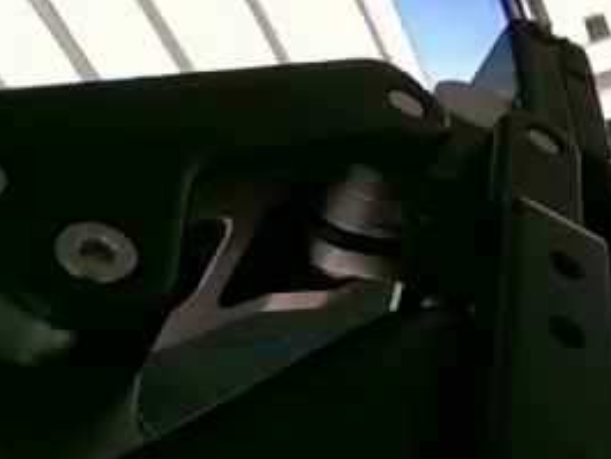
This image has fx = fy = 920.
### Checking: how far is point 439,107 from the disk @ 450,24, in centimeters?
6.4 cm

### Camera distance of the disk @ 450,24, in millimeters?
175 mm

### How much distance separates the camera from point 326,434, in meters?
0.074 m

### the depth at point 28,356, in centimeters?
7.7 cm

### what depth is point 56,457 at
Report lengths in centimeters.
7.7 cm

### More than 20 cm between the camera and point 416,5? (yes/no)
no

